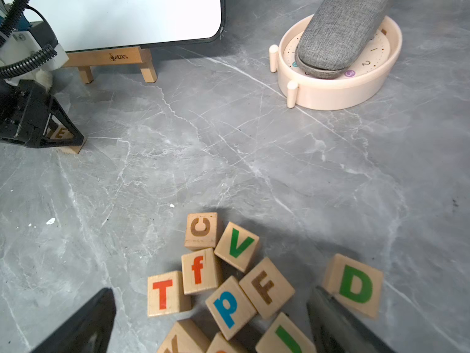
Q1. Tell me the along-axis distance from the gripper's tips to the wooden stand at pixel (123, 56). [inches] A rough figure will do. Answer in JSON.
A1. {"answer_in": 12}

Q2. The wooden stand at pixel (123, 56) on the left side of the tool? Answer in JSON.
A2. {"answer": true}

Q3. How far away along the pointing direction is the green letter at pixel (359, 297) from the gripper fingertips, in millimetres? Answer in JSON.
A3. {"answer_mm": 32}

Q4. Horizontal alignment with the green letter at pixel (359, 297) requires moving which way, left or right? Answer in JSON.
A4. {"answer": "right"}

